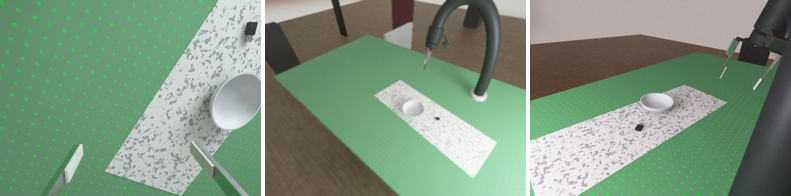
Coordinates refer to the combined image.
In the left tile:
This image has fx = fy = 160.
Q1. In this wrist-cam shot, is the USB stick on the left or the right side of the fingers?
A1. Right.

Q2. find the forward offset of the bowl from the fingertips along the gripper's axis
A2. 18.7 centimetres.

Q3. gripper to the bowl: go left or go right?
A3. Right.

